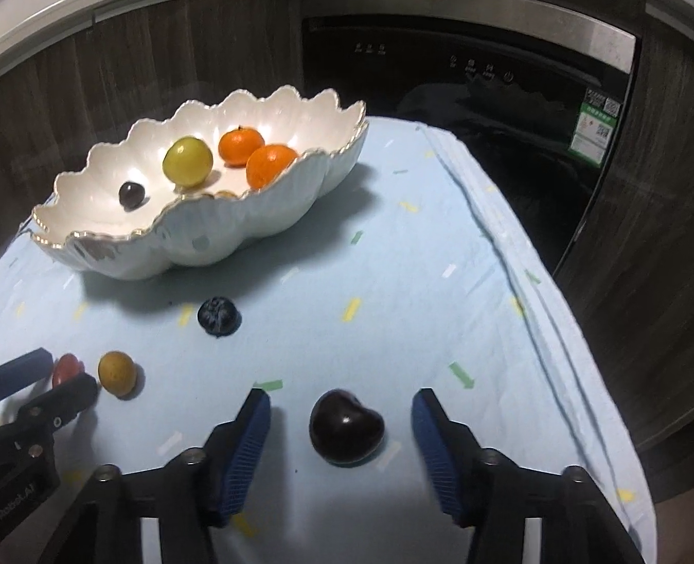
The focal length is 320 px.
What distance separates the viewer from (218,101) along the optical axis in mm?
537

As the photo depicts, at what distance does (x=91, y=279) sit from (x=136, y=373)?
11.5 cm

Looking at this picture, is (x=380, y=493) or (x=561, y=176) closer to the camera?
(x=380, y=493)

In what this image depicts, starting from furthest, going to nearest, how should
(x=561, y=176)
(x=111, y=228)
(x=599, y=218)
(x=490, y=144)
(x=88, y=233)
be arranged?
1. (x=490, y=144)
2. (x=561, y=176)
3. (x=599, y=218)
4. (x=111, y=228)
5. (x=88, y=233)

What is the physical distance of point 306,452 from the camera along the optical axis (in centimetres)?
11.4

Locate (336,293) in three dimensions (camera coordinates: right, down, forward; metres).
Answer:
(-0.006, 0.006, 0.176)

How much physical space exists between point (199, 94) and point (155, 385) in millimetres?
596

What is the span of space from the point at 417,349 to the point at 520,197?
0.34 meters

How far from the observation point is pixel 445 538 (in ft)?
0.28

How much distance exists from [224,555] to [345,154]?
212mm

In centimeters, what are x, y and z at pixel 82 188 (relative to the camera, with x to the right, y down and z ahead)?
(-25.2, -9.8, 21.6)

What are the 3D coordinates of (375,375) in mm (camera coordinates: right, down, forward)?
(13, 42, 139)

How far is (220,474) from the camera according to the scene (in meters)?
0.07

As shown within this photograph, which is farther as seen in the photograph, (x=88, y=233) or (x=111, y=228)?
(x=111, y=228)

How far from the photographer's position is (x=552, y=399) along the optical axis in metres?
0.12

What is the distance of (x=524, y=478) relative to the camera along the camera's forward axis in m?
0.06

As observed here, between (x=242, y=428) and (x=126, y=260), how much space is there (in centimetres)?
11.2

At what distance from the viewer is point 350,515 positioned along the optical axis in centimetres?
9.5

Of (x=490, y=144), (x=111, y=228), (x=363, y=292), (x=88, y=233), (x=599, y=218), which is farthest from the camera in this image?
(x=490, y=144)

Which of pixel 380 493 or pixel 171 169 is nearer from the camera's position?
pixel 380 493

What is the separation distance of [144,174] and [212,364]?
25.8 centimetres

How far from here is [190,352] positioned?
14.9cm

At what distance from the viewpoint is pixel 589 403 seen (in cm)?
11.6
